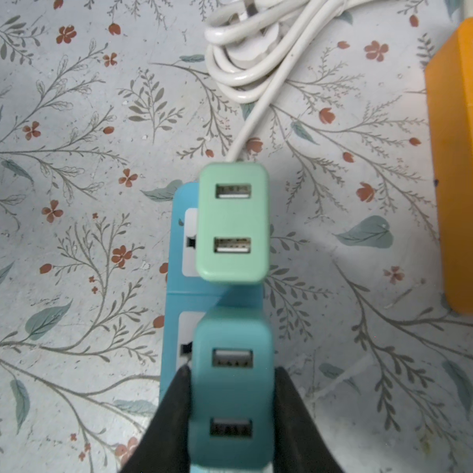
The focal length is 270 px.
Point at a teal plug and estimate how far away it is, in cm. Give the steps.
Position in the image: (229, 437)
Endpoints: (191, 387), (274, 387)
Size in pixels = 274 - 191 = 83 px
Real size ≈ 2.5 cm
Distance = focal length × real size / size in pixels = 270 × 2.5 / 83 = 8.1 cm
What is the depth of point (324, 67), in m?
0.189
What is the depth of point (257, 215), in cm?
9.1
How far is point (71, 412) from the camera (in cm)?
15.3
